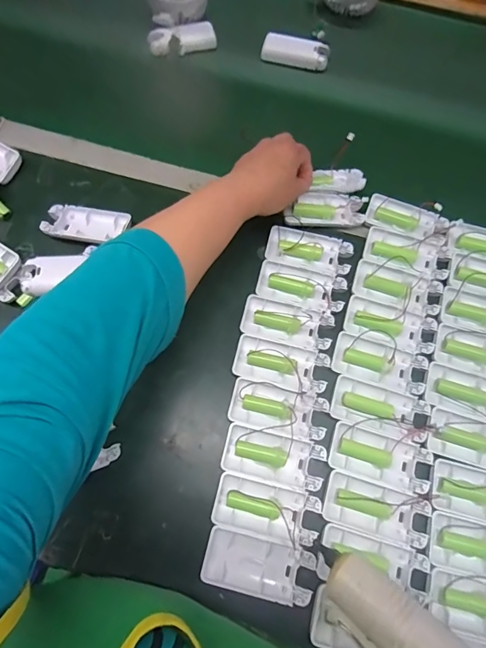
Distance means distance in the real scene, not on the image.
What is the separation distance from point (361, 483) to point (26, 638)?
29.1cm

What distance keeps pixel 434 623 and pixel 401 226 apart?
1.268ft

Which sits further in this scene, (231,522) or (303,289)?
(303,289)

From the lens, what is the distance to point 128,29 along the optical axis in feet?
1.88

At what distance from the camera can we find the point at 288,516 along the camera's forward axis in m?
0.37

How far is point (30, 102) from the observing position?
0.49 metres

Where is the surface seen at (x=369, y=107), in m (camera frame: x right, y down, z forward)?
(0.176, -0.302, 0.571)

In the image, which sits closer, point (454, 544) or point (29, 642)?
point (29, 642)

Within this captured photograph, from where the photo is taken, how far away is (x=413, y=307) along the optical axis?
0.45m

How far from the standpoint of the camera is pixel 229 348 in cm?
42.3

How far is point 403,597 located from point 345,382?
18.7 cm

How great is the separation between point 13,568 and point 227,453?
0.22 m

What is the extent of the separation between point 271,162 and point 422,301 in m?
0.22

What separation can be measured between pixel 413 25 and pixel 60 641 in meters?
0.76

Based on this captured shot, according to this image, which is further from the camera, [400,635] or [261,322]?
[261,322]

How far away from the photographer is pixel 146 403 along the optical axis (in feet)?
1.35

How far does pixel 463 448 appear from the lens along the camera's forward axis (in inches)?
15.51

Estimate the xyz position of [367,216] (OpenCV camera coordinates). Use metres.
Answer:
(0.149, -0.128, 0.487)

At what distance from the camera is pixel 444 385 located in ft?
1.35

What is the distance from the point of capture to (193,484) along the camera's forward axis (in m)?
0.39

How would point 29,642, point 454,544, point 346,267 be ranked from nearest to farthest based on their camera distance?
1. point 29,642
2. point 454,544
3. point 346,267

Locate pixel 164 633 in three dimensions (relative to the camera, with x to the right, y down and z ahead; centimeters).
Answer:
(-4.5, 17.7, 23.5)

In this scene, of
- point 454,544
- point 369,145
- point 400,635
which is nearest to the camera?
point 400,635
